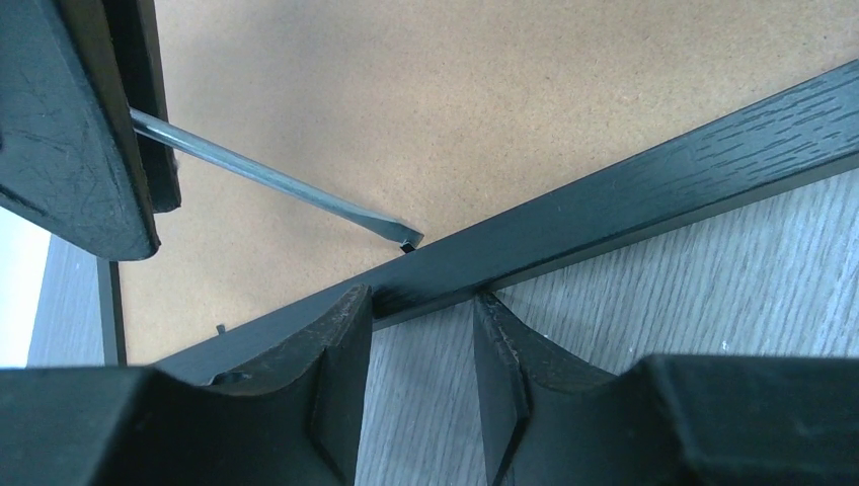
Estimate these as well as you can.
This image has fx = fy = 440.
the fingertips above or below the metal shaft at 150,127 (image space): Below.
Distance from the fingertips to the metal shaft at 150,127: 9.1 cm.
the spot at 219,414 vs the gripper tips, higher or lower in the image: Lower.
